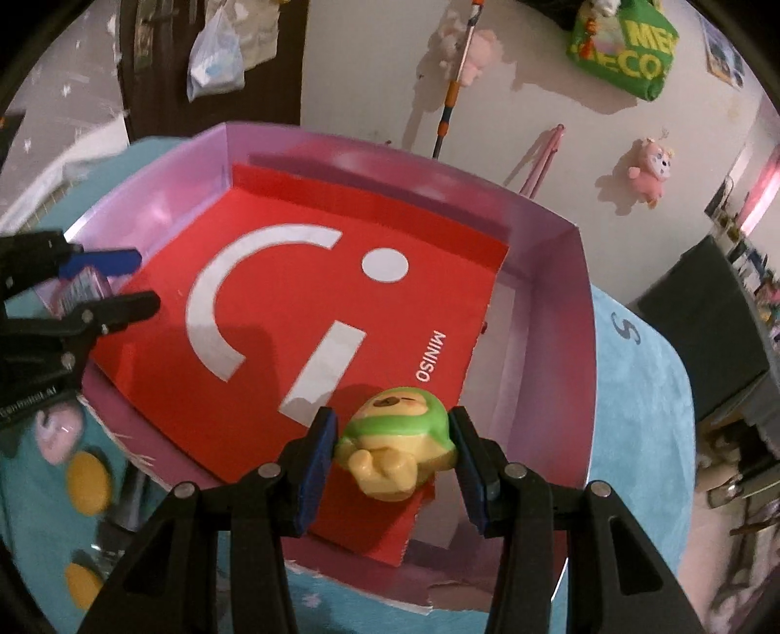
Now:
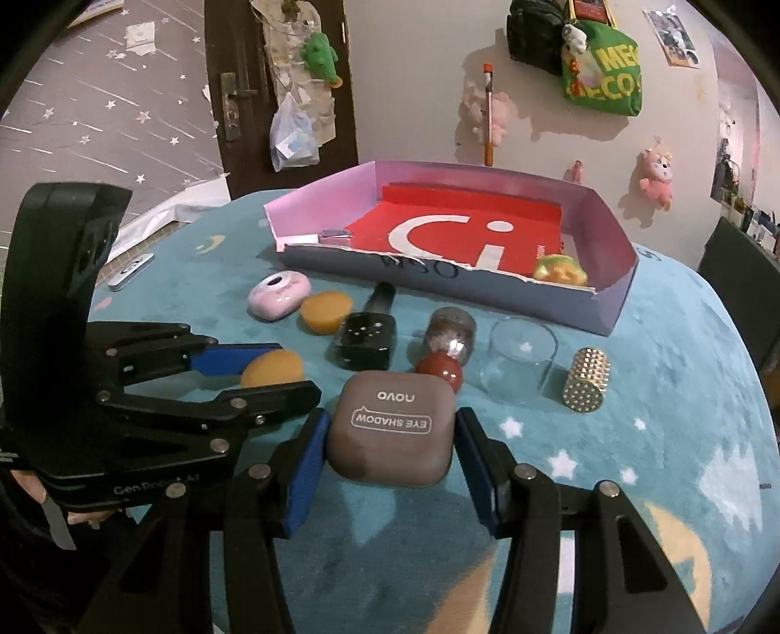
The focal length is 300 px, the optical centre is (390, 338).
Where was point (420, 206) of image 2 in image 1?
[281, 201]
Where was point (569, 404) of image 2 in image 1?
out of view
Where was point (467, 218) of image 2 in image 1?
[336, 237]
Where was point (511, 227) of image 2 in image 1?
[403, 270]
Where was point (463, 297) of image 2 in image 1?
hidden
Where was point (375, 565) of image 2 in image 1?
out of view
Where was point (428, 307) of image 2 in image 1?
hidden
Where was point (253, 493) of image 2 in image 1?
on the gripper
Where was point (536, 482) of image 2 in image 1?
on the gripper
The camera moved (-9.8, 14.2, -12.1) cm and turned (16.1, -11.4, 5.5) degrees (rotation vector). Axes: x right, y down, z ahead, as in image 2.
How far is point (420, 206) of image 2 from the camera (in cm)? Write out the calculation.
Same point in image 1: (281, 201)
Lens distortion: too large to triangulate
Estimated depth ≈ 38.9 cm
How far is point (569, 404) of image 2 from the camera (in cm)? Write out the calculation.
Same point in image 1: out of view, so can't triangulate
Estimated depth ≈ 14.5 cm
